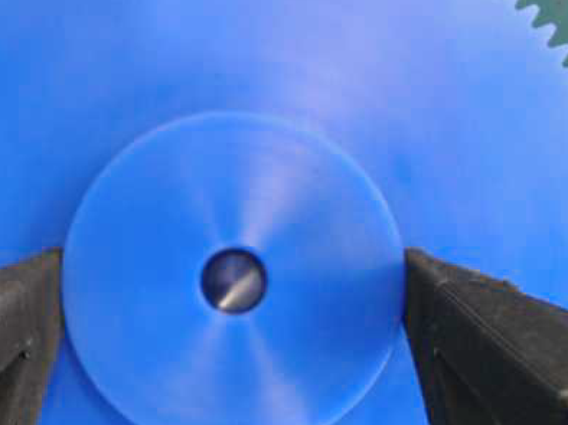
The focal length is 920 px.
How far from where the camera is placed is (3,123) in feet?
0.534

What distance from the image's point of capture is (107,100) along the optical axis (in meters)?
0.164

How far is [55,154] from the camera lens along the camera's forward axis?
0.538 ft

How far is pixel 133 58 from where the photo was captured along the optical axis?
0.163 meters

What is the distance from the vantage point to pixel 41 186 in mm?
164
